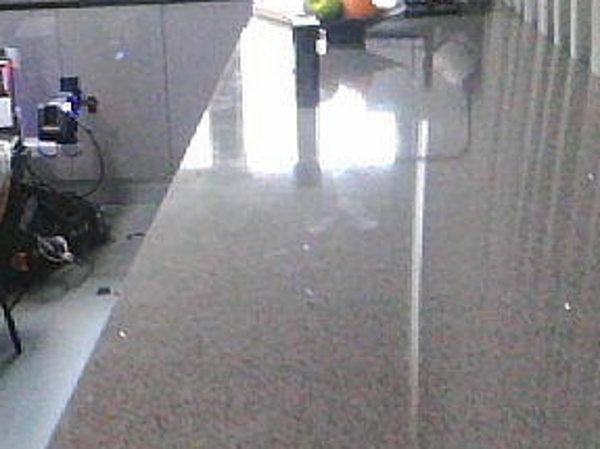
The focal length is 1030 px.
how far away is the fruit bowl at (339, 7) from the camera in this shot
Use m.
2.342

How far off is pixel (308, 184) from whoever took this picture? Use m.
1.327

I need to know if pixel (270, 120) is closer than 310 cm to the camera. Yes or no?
Yes

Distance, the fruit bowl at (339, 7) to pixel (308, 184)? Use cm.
110.3

